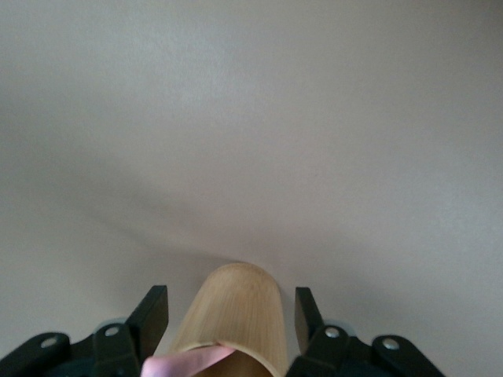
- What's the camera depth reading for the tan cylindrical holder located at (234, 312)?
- Approx. 190 mm
